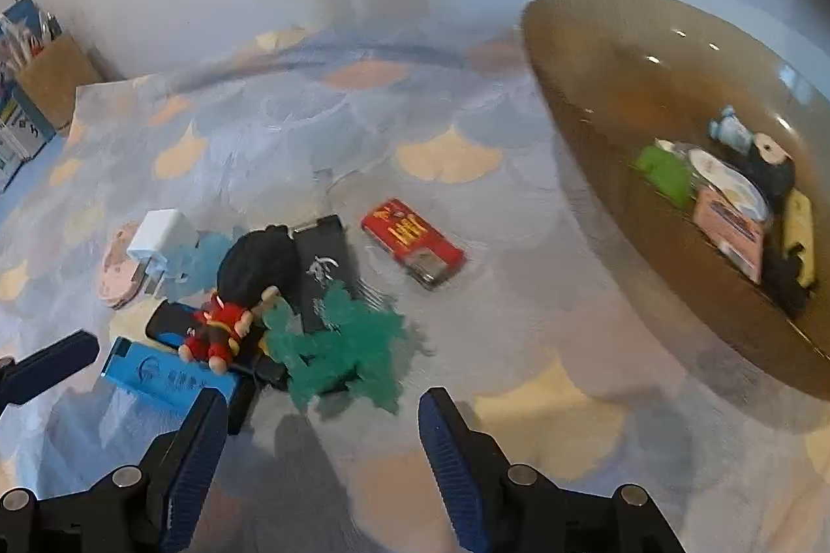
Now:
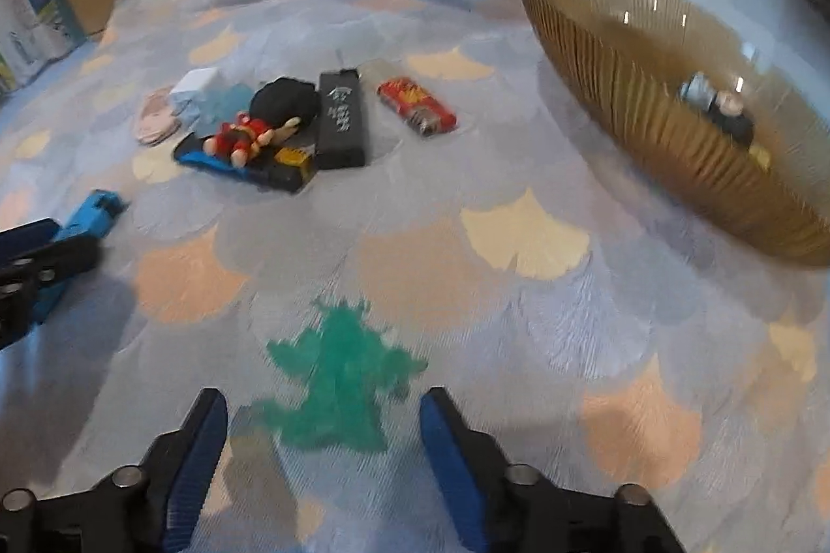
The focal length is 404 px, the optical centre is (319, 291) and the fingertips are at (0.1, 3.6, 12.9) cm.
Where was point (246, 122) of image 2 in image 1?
[219, 310]
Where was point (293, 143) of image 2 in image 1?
[275, 319]
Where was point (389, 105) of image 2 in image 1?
[381, 246]
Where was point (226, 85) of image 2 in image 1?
[190, 232]
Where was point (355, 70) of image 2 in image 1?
[336, 215]
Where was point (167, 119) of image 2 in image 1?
[128, 281]
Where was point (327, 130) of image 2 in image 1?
[312, 296]
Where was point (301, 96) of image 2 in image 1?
[275, 250]
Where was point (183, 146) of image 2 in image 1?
[157, 319]
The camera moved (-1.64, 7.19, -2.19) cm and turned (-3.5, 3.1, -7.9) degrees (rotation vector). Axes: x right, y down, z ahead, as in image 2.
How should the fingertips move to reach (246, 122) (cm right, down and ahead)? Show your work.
Match in image 1: (219, 310)
Lens distortion: too large to triangulate
Estimated depth ≈ 18.3 cm
Right of the camera ≈ -3.6 cm
Down from the camera ≈ -8.3 cm
From the fingertips = (right, down, depth) - fingertips = (-3.6, -8.3, 18.3) - (0.1, 3.6, 12.9) = (-3.7, -11.9, 5.4) cm
Between the fingers? no
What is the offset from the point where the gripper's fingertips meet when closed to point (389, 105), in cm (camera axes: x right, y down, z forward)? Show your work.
Match in image 1: (381, 246)
Lens distortion: too large to triangulate
Estimated depth ≈ 20.6 cm
Right of the camera ≈ 3.9 cm
Down from the camera ≈ -10.4 cm
From the fingertips = (right, down, depth) - fingertips = (3.9, -10.4, 20.6) - (0.1, 3.6, 12.9) = (3.8, -14.0, 7.7) cm
Between the fingers? no
